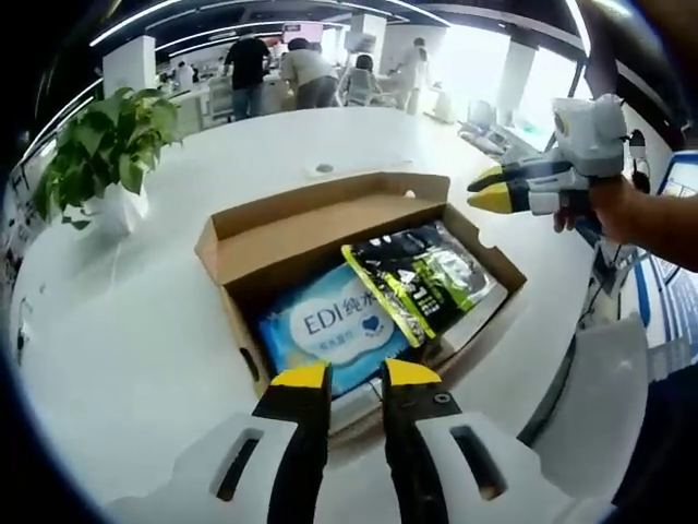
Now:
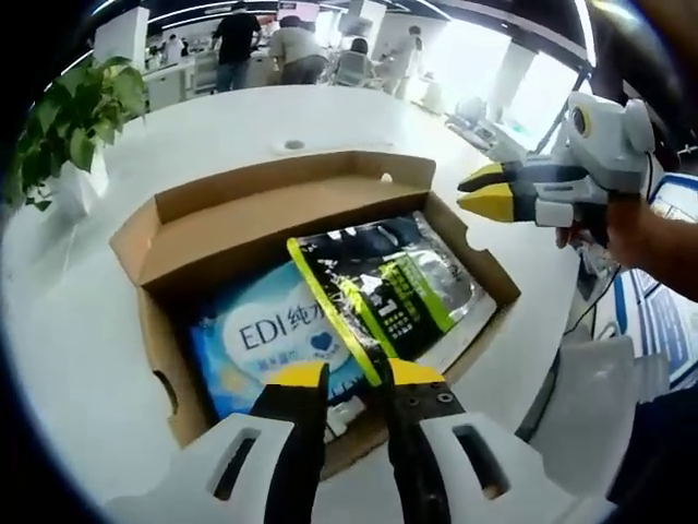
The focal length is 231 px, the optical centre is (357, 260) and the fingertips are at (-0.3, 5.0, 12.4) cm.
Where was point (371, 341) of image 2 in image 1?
[410, 317]
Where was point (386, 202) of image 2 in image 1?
[413, 215]
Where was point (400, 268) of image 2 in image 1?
[427, 264]
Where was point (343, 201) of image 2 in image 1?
[378, 216]
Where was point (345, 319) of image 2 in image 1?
[391, 302]
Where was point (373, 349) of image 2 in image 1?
[413, 323]
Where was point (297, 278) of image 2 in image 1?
[348, 277]
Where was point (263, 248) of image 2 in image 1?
[322, 254]
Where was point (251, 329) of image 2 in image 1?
[313, 317]
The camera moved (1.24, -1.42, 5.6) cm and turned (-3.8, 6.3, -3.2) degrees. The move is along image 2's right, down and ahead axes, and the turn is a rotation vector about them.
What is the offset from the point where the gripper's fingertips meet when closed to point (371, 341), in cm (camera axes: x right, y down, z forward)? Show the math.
Same point in image 1: (410, 317)
Lens distortion: small
Without the rotation = (410, 317) rotated by (3.8, -6.3, 3.2) degrees = (381, 302)
Parallax in y = 302 − 341 = -39 px
Pixels from centre = 302 − 260 = 42 px
Depth = (focal length × move down − pixels from centre × move ahead) ÷ parallax = (231 × (-1.42) − 42 × 5.6) ÷ (-39) = (-328.02 − 235.2) ÷ (-39) = -563.22 ÷ (-39) = 14.4 cm
Right of the camera ≈ 0.9 cm
Down from the camera ≈ 5.3 cm
From the fingertips = (right, down, depth) − fingertips = (0.9, 5.3, 14.4) − (-0.3, 5.0, 12.4) = (1.2, 0.3, 2.0) cm
Would the fingertips close on that exact spot? no
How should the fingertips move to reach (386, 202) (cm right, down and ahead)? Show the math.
Same point in image 1: (413, 215)
Lens distortion: small
Without the rotation = (413, 215) rotated by (3.8, -6.3, 3.2) degrees = (390, 202)
Parallax in x = 390 − 386 = 4 px, too small to triangulate
Estimated depth ≈ 21.4 cm
Right of the camera = (x − centre x) × depth ÷ focal length = (386 − 357) × 21.4 ÷ 231 = 2.7 cm
Down from the camera = (y − centre y) × depth ÷ focal length = (202 − 260) × 21.4 ÷ 231 = -5.4 cm
From the fingertips = (right, down, depth) − fingertips = (2.7, -5.4, 21.4) − (-0.3, 5.0, 12.4) = (3.0, -10.4, 9.0) cm
Would the fingertips close on that exact spot? no
